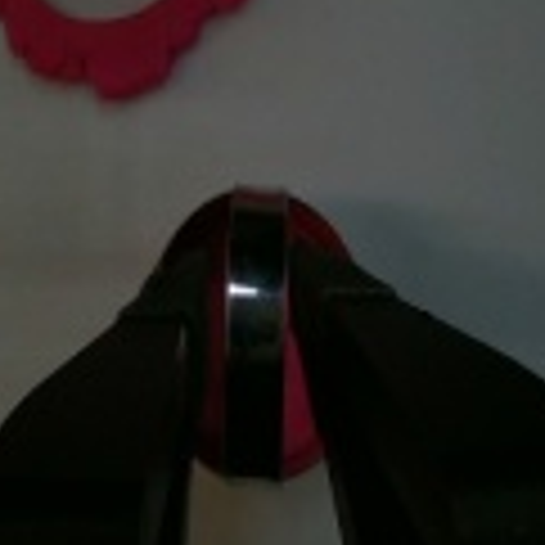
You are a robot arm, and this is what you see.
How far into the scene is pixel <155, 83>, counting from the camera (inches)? Looks like 8.2 inches.
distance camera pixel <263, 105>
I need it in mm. 208 millimeters or so.
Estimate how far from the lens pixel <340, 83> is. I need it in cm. I'd say 20.9 centimeters.
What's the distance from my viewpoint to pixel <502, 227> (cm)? Looks like 20.7 centimeters.
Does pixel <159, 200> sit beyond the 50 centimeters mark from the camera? No
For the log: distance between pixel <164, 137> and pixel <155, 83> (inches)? Roughly 0.5 inches in a straight line.
